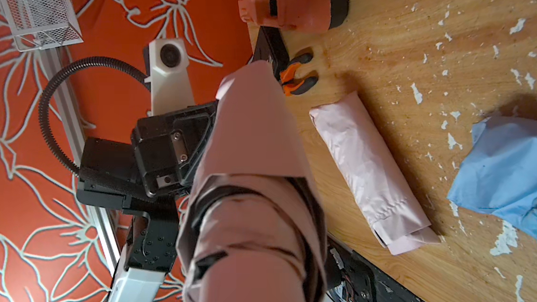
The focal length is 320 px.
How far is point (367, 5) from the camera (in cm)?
34.9
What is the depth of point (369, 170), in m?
0.349
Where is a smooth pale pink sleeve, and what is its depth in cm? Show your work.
Position in the image: (385, 199)
Opposite edges: (350, 189), (396, 164)
Span in pixels = √((396 - 350)² + (189 - 164)²) = 52 px
True span ≈ 5.6 cm
Depth = focal length · true span / span in pixels = 320 · 5.6 / 52 = 34.5 cm
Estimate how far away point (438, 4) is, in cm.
26.8
